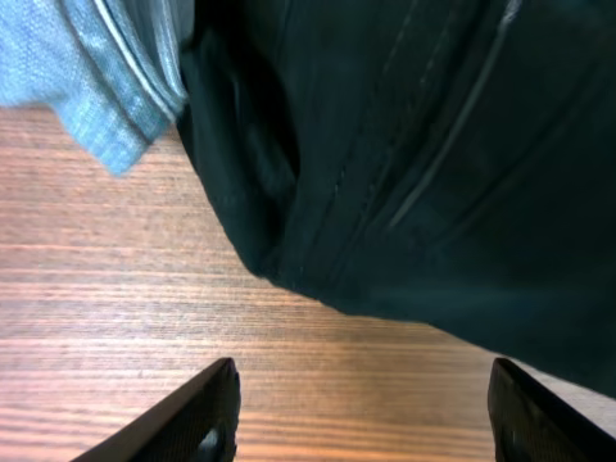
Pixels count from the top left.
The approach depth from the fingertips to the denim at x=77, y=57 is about 1.4cm.
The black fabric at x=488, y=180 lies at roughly 13.9cm from the camera.
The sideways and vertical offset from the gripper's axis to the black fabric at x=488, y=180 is 4.1cm right and 2.7cm up.
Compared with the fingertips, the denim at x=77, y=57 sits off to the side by 5.4cm left.
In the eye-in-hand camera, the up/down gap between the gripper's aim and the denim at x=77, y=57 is 6.8cm up.
